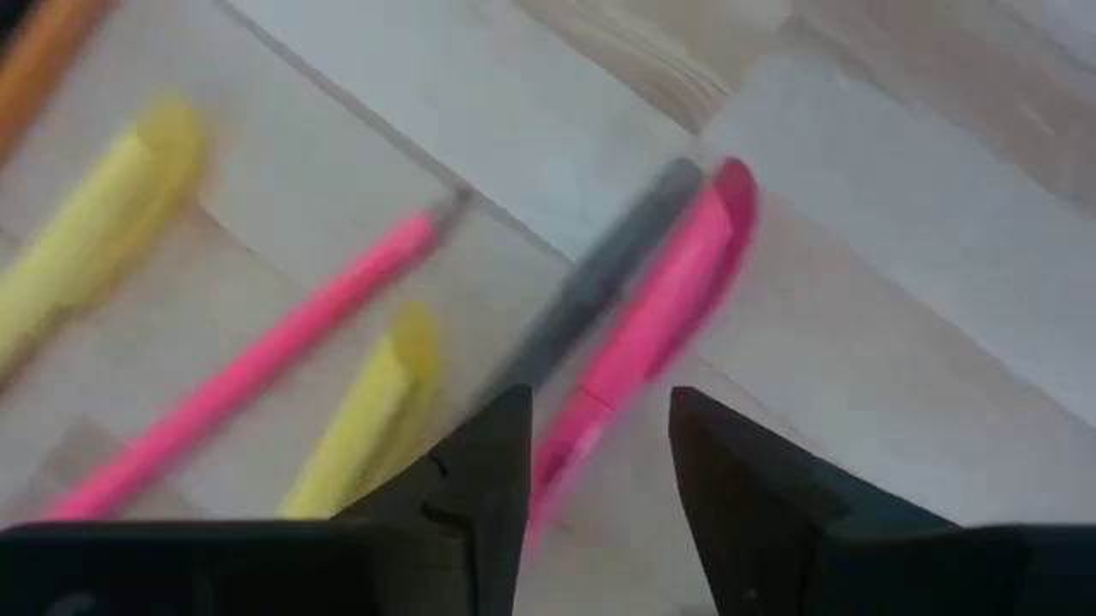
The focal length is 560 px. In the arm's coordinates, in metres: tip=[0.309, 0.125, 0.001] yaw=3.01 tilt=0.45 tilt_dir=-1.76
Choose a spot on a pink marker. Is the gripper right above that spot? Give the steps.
Pink marker: at (660, 317)
Going straight down, the gripper lands at: (595, 401)
Gap right in the image ≈ 0.015 m
Gap up in the image ≈ 0.019 m
Image right, in the arm's axes = (cos(yaw), sin(yaw)) = (cos(3.01), sin(3.01)) = (-0.991, 0.131)
Image up, in the arm's axes = (-sin(yaw), cos(yaw)) = (-0.131, -0.991)
Move = gap right * image right + gap up * image up = 0.015 * (-0.991, 0.131) + 0.019 * (-0.131, -0.991) = (-0.017, -0.017) m
New position = tip + move = (0.309, 0.125) + (-0.017, -0.017) = (0.292, 0.108) m
Distance to move = sqrt((-0.017)^2 + (-0.017)^2) = 0.024 m
Lined up (within 0.02 m)? 0.024 >= 0.02, so no
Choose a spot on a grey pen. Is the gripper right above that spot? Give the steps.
Grey pen: at (591, 283)
Going straight down, the gripper lands at: (595, 401)
Gap right in the image ≈ -0.001 m
Gap up in the image ≈ 0.027 m
Image right, in the arm's axes = (cos(yaw), sin(yaw)) = (cos(3.01), sin(3.01)) = (-0.991, 0.131)
Image up, in the arm's axes = (-sin(yaw), cos(yaw)) = (-0.131, -0.991)
Move = gap right * image right + gap up * image up = -0.001 * (-0.991, 0.131) + 0.027 * (-0.131, -0.991) = (-0.003, -0.027) m
New position = tip + move = (0.309, 0.125) + (-0.003, -0.027) = (0.306, 0.098) m
Distance to move = sqrt((-0.003)^2 + (-0.027)^2) = 0.027 m
Lined up (within 0.02 m)? 0.027 >= 0.02, so no
